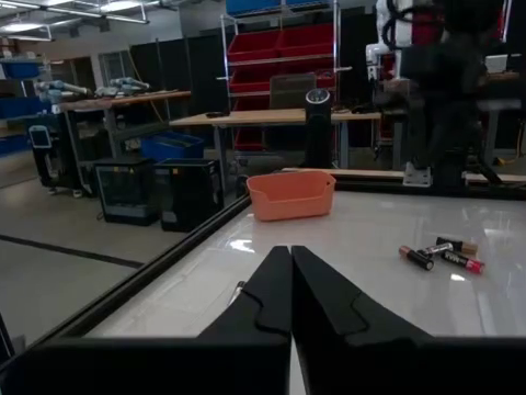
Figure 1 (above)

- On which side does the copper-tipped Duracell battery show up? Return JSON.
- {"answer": "right"}
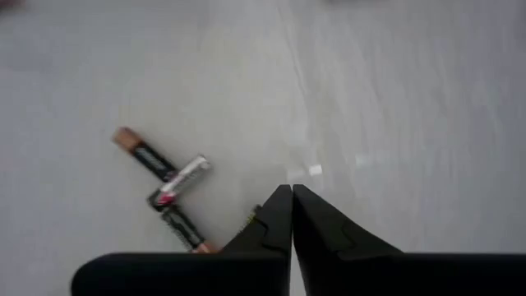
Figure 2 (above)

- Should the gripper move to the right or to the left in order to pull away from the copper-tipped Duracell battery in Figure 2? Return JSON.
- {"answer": "right"}
